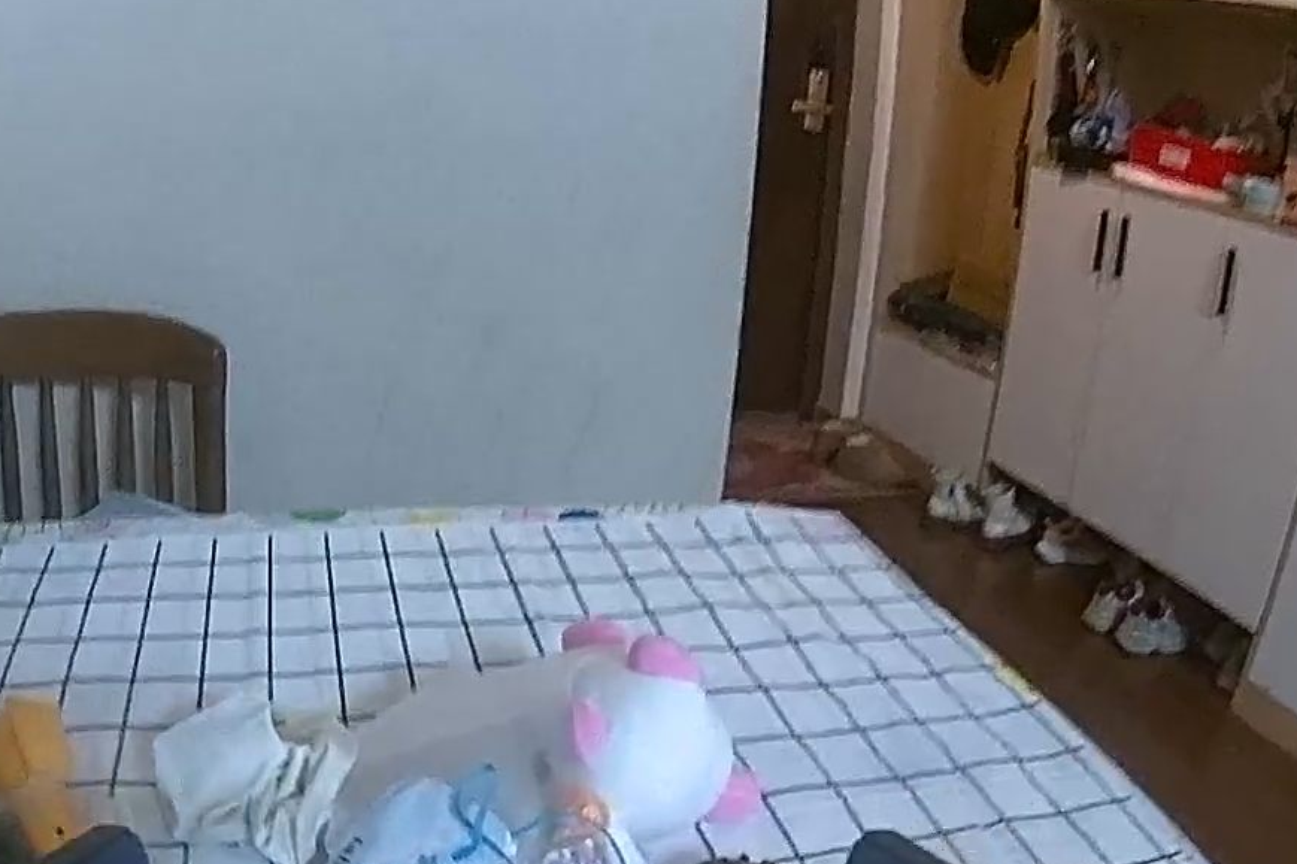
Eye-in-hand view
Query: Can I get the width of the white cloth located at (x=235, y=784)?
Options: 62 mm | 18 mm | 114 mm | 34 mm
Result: 62 mm
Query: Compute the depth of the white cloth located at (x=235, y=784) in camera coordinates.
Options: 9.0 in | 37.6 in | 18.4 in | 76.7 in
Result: 18.4 in
